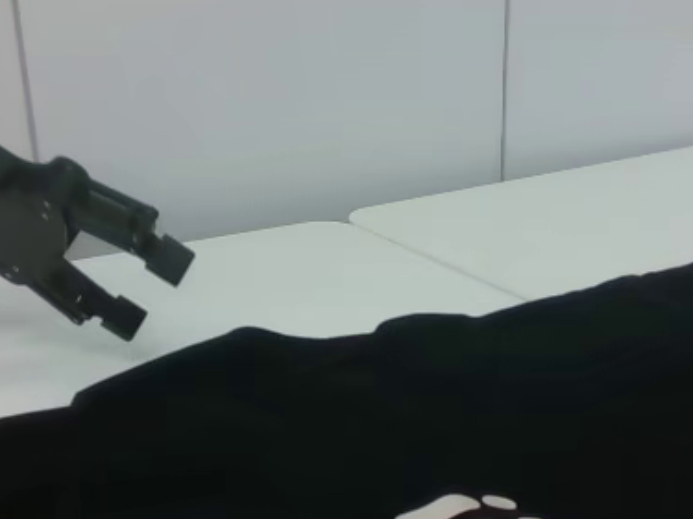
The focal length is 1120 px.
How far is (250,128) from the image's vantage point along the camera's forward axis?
34.54 inches

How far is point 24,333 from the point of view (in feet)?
2.103

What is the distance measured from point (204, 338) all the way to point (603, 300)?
9.37 inches

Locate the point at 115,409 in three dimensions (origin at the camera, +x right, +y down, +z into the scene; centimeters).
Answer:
(-10.7, 7.0, 51.8)

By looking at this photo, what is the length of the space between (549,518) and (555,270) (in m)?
0.316

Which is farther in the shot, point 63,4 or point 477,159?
point 477,159

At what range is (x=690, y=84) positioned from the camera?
3.478 feet

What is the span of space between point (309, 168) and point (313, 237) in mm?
110

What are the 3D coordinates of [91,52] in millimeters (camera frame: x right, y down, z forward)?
(-182, -147, 811)

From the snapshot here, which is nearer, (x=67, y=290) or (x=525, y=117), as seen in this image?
(x=67, y=290)

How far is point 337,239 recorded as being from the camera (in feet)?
2.656

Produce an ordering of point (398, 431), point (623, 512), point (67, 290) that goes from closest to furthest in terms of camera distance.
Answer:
1. point (623, 512)
2. point (398, 431)
3. point (67, 290)

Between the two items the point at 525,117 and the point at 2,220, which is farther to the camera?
the point at 525,117

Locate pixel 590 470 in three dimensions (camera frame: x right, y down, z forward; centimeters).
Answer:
(10.2, 8.8, 46.4)

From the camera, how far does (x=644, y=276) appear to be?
27.90 inches

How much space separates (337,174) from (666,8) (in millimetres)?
347

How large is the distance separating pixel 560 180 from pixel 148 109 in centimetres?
35.7

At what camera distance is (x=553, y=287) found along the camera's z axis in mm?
695

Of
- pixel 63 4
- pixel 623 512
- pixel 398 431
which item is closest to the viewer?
pixel 623 512

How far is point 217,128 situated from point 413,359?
35.2cm

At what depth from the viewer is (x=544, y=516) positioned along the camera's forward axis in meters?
0.428

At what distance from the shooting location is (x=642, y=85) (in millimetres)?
1036

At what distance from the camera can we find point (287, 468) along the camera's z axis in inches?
18.46
